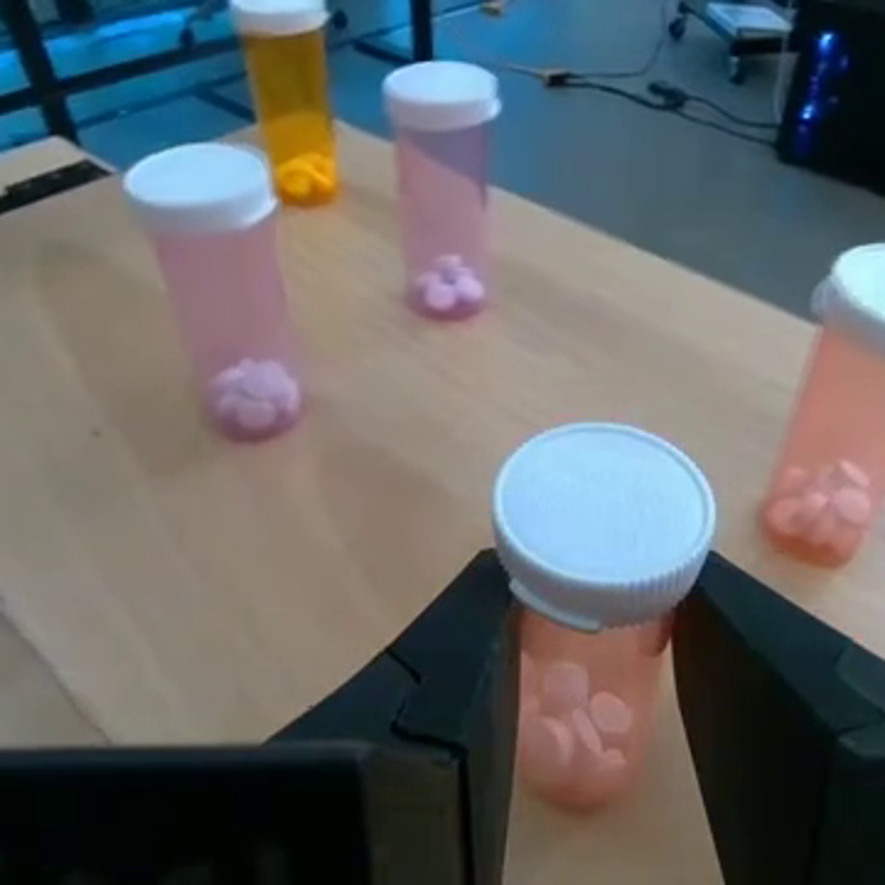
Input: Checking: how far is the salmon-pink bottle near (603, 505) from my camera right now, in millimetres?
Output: roughly 91 mm
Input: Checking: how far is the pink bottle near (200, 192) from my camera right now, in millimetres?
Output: roughly 148 mm
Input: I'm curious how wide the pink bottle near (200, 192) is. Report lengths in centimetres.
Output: roughly 2.4 cm
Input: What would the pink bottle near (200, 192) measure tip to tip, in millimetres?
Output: roughly 64 mm
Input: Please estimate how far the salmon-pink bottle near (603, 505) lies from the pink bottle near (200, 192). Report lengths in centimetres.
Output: roughly 10.5 cm
